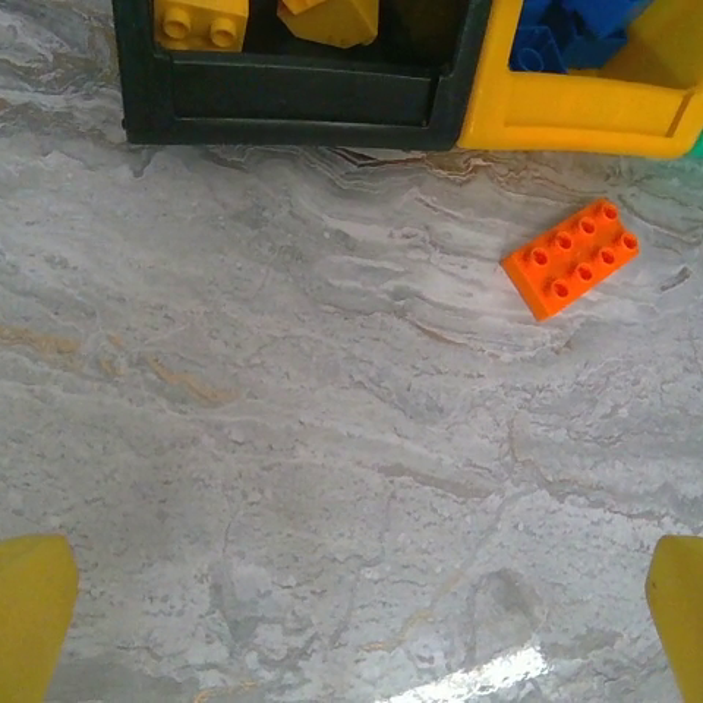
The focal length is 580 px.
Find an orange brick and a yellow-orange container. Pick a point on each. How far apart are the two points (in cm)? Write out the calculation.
Orange brick: at (555, 270), depth: about 24.6 cm
Yellow-orange container: at (646, 103), depth: about 24.0 cm
Gap in the image plane: about 7.9 cm
Depth gap = 24.6 - 24.0 = 0.6 cm
Total distance = sqrt(gap in the image plane^2 + depth gap^2) = sqrt(7.9^2 + 0.6^2) = 7.9 cm
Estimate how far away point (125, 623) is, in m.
0.175
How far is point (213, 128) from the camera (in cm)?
19.0
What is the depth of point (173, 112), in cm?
18.2
